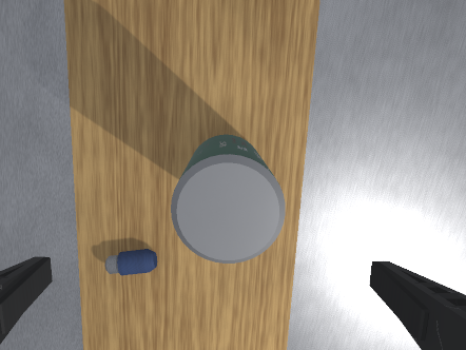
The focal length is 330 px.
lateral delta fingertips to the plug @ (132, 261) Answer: 7.2 cm to the left
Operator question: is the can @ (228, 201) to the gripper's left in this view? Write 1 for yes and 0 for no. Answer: 0
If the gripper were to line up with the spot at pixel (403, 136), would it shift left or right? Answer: Right
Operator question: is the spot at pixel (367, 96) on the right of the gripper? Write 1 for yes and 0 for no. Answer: 1
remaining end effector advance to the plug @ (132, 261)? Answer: Around 18.0 cm
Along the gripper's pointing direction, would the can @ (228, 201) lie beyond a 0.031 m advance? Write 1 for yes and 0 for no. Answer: 1
